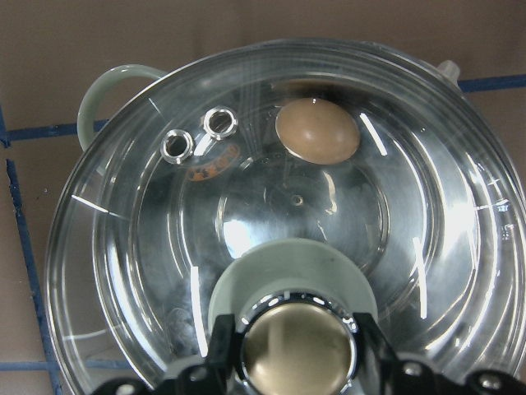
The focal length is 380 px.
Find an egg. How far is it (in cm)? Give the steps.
Position in the image: (316, 130)
Edges: (277, 113), (357, 149)
Apparent span = sqrt((357 - 277)**2 + (149 - 113)**2) = 88 px
Physical span ~ 6.0 cm
Distance = focal length * physical span / apparent span = 380 * 6.0 / 88 = 25.9 cm
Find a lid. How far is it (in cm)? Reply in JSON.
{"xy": [123, 247], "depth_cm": 22.4}
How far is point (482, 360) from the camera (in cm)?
20.5
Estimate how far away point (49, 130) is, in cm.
34.6
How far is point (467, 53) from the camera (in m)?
0.302
